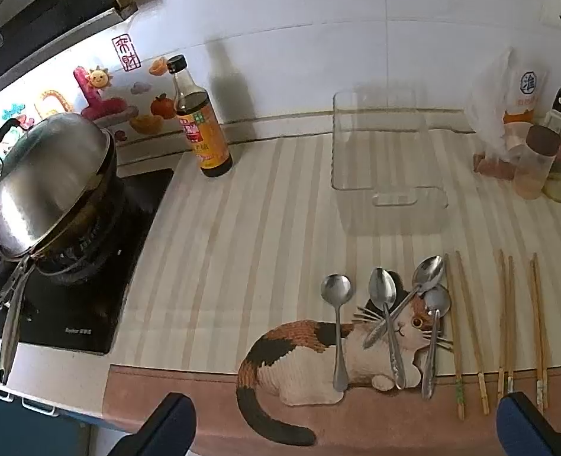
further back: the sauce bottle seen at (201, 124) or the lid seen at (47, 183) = the sauce bottle
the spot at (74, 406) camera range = 443mm
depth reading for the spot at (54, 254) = 541mm
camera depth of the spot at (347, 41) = 559mm
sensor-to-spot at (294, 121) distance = 691mm
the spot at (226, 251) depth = 554mm
